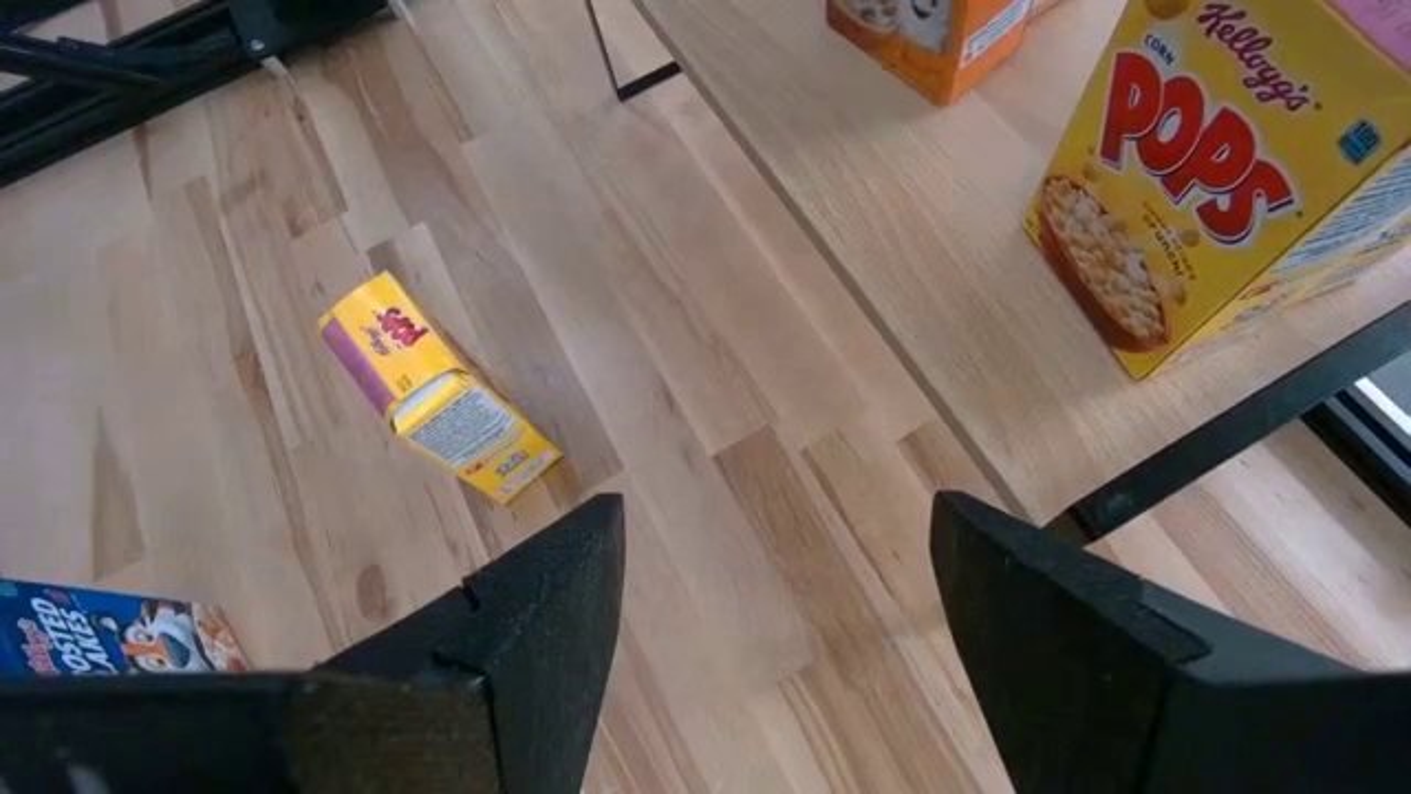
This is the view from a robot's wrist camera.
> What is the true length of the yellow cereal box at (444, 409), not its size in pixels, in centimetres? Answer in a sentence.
It's about 13.4 centimetres long.
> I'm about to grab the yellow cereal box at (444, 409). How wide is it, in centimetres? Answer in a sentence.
That'd be about 3.9 centimetres.
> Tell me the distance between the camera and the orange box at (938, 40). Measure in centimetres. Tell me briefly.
26.8 centimetres.
